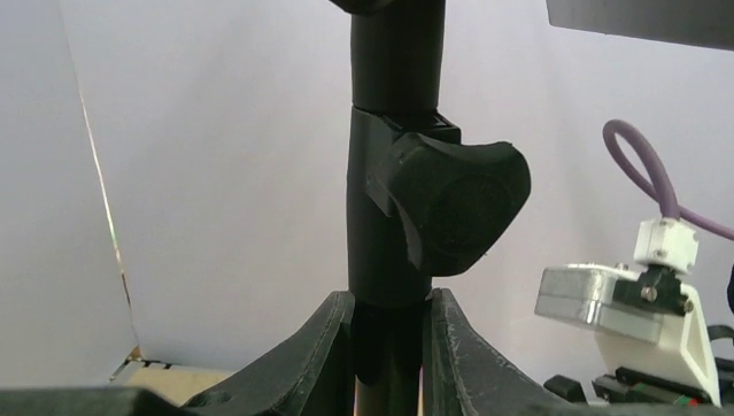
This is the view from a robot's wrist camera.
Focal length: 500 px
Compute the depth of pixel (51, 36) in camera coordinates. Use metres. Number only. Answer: 0.558
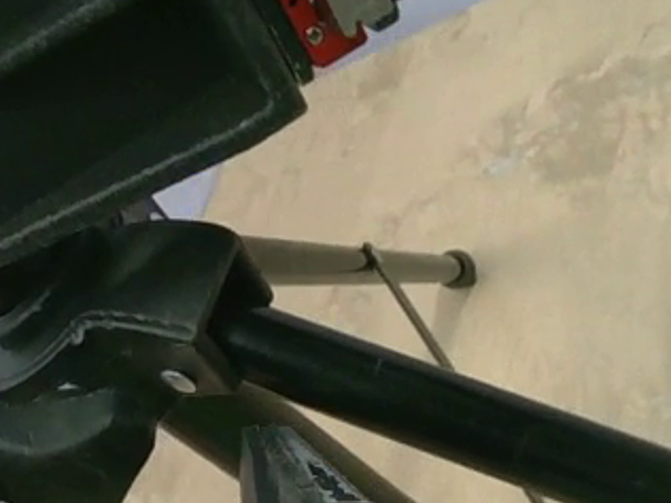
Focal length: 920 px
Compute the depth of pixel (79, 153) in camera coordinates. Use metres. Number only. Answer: 0.119
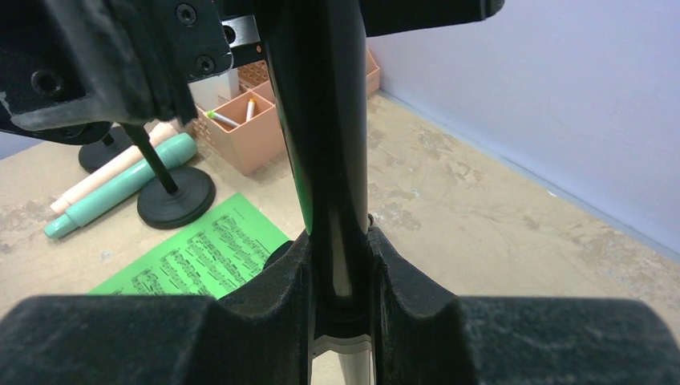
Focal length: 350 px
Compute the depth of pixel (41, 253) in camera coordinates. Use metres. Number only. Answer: 0.474
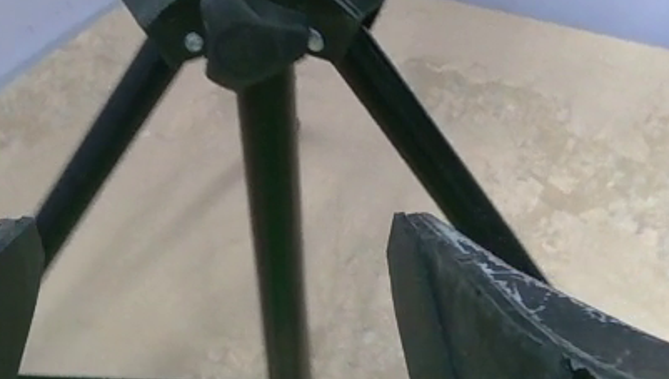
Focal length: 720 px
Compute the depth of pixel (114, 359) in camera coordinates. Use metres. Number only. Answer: 0.382
